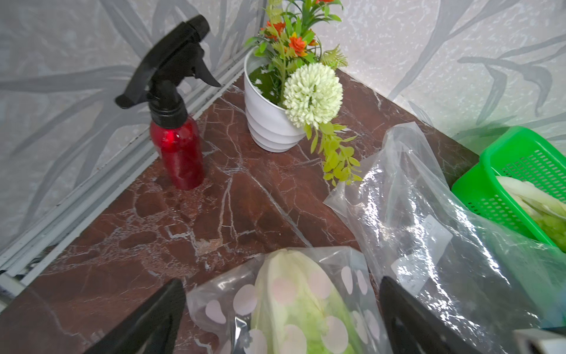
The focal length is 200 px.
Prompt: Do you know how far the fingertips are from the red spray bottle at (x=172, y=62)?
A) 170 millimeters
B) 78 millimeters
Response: A

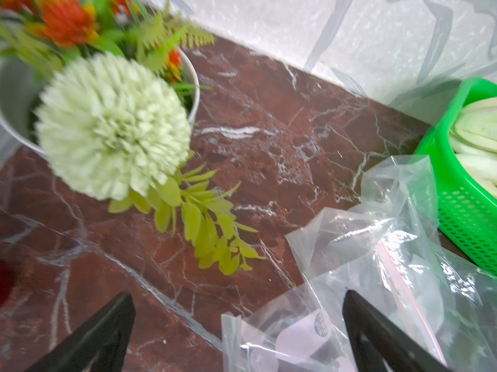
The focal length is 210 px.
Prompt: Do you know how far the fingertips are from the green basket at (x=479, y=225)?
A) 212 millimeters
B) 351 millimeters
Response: B

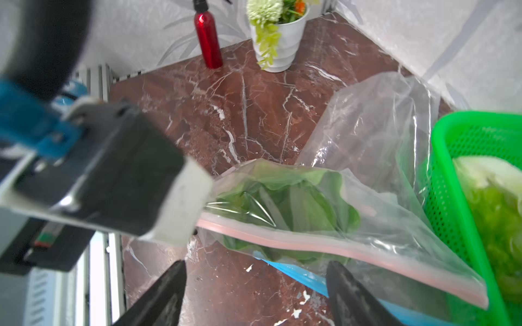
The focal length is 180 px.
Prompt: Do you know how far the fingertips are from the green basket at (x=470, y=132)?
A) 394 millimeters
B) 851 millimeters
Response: A

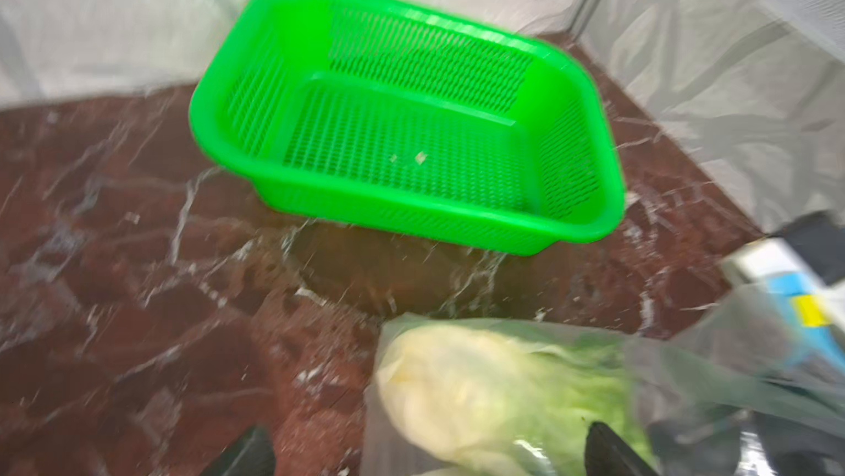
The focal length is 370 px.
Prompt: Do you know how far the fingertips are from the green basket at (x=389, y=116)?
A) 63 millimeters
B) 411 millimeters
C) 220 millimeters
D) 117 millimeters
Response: B

